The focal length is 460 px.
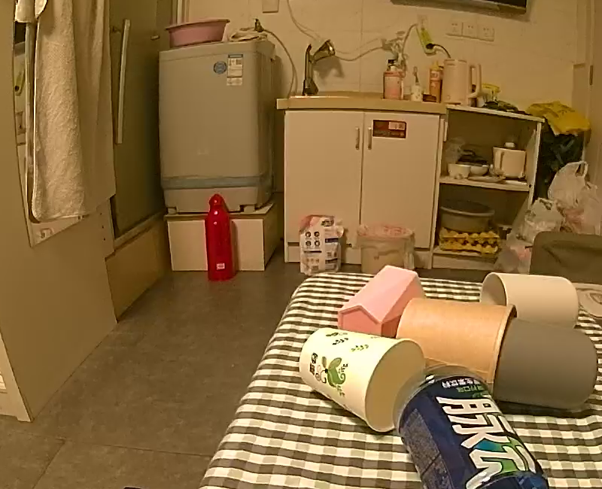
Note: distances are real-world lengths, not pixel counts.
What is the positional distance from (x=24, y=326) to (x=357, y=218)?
4.944 ft

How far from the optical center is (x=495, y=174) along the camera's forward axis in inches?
85.37

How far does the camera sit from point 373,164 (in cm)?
209.7

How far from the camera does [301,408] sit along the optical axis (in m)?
0.35

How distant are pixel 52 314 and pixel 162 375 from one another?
40.0 cm

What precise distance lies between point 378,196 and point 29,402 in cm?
165.2

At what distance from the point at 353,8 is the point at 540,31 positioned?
1.01 metres

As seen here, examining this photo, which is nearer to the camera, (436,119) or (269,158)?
(436,119)

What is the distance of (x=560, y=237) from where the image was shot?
3.955 ft

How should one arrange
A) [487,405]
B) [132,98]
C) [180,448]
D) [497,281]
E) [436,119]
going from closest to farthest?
1. [487,405]
2. [497,281]
3. [180,448]
4. [132,98]
5. [436,119]

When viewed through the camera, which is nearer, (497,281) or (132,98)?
(497,281)

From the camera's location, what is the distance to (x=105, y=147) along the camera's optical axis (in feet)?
5.02

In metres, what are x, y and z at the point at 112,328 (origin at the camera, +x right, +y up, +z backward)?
(-0.713, -0.282, -1.627)

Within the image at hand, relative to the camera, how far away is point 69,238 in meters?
1.38

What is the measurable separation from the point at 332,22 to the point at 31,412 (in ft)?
7.33

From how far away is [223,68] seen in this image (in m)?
1.94

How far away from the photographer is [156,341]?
1.53 meters

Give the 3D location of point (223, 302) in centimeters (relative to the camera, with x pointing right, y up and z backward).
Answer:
(-31.4, -22.4, -184.1)

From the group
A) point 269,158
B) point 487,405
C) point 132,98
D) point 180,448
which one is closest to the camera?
point 487,405

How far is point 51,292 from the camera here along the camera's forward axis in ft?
4.15

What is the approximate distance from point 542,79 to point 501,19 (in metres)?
0.40

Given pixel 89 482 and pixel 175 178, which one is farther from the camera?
pixel 175 178

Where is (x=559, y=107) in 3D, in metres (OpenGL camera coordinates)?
(1.277, 0.787, -2.063)
